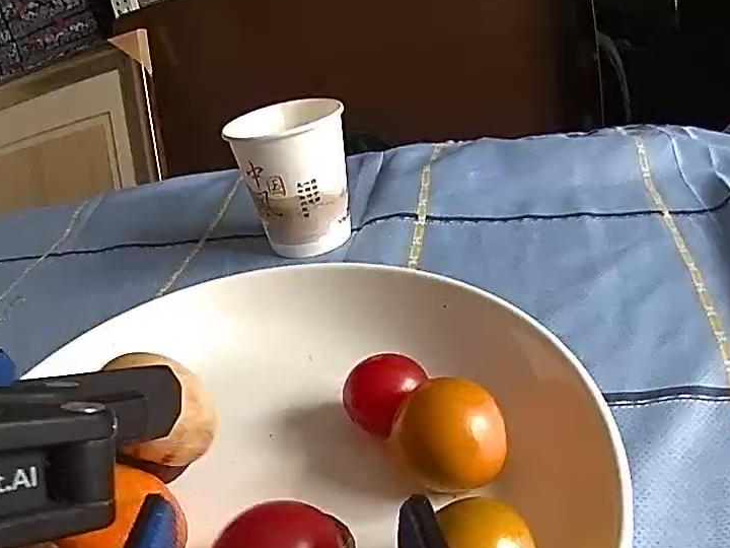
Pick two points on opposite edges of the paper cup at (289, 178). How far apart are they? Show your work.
Actual size ≈ 6.0 cm
Edge pixels: (243, 182), (346, 175)
Size in the image = √((346 - 243)² + (182 - 175)²) = 103 px
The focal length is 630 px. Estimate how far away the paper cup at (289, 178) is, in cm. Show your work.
Depth = focal length × actual size / size in the image = 630 × 6.0 / 103 = 36.7 cm
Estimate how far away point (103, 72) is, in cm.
116.3
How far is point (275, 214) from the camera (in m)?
0.37
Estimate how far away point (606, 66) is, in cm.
87.9
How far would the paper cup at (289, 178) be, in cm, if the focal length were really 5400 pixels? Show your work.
Depth = focal length × actual size / size in the image = 5400 × 6.0 / 103 = 314.6 cm
